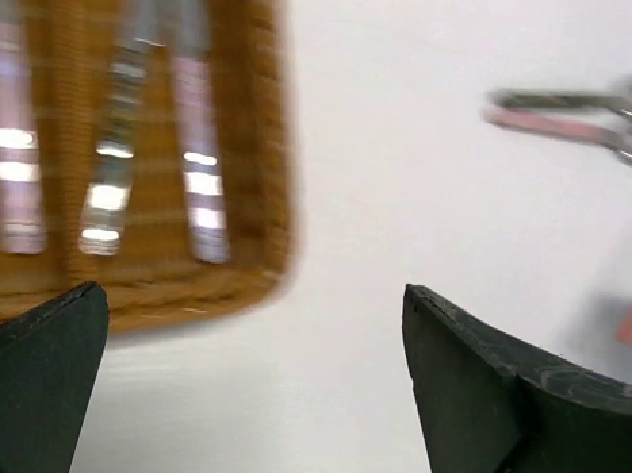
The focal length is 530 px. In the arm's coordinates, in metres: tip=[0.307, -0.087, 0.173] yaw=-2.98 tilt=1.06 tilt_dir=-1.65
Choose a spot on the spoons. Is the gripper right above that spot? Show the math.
Spoons: at (581, 102)
Where the gripper would land: (173, 299)
Offset right in the picture ~ 0.358 m
Offset up in the picture ~ 0.172 m
Picture right, in the arm's axes = (cos(yaw), sin(yaw)) = (cos(-2.98), sin(-2.98)) = (-0.987, -0.161)
Picture up, in the arm's axes = (-sin(yaw), cos(yaw)) = (0.161, -0.987)
Move = offset right * picture right + offset up * picture up = 0.358 * (-0.987, -0.161) + 0.172 * (0.161, -0.987) = (-0.326, -0.227) m
Target = tip + move = (0.307, -0.087) + (-0.326, -0.227) = (-0.019, -0.314) m
Distance to move = sqrt((-0.326)**2 + (-0.227)**2) = 0.397 m
Lined up (within 0.02 m)? 0.397 >= 0.02, so no
